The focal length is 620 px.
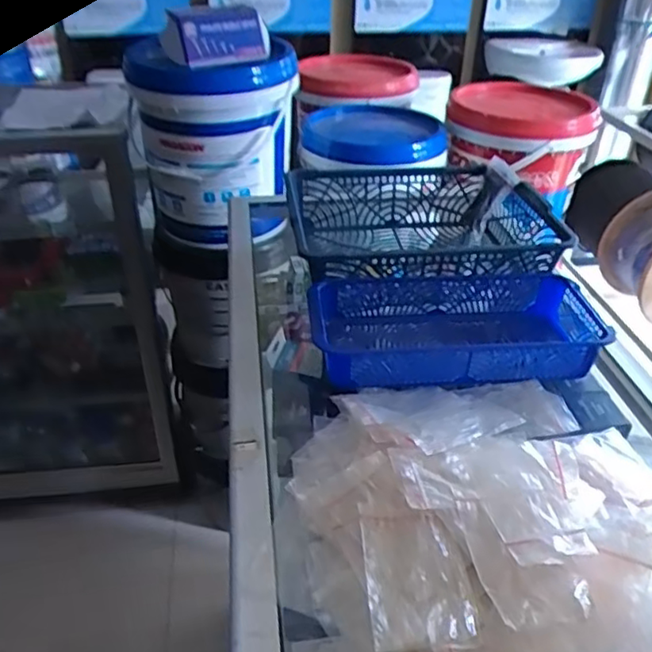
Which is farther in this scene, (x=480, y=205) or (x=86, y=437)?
(x=86, y=437)

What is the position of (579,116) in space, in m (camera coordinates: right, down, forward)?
(0.529, -0.438, 1.285)

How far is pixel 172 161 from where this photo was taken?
1140mm

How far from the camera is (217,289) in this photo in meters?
1.246

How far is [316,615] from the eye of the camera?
1.239ft

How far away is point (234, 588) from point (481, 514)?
0.164 m

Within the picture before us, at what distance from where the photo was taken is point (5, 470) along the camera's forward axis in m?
1.734

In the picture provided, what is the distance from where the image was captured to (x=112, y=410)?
5.549 ft

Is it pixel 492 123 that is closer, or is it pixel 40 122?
pixel 492 123

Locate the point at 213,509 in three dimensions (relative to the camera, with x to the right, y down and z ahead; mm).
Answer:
(-325, 532, 1784)

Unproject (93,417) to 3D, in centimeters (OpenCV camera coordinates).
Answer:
(-64.2, 25.3, 169.9)

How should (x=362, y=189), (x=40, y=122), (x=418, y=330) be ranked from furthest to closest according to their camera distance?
1. (x=40, y=122)
2. (x=362, y=189)
3. (x=418, y=330)

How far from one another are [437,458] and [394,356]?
0.114 meters

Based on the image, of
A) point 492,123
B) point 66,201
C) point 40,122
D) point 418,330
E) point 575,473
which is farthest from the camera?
point 66,201

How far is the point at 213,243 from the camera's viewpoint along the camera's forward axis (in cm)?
120.1

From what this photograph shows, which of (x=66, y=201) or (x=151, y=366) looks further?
(x=66, y=201)

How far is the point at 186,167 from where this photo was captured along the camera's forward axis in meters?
1.128

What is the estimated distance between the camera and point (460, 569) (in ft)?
1.200

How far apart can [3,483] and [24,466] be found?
0.088 meters

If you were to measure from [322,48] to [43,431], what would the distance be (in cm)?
145.0

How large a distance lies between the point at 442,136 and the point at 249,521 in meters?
1.000

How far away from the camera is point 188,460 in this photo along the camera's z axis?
1676mm

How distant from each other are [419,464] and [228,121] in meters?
0.813
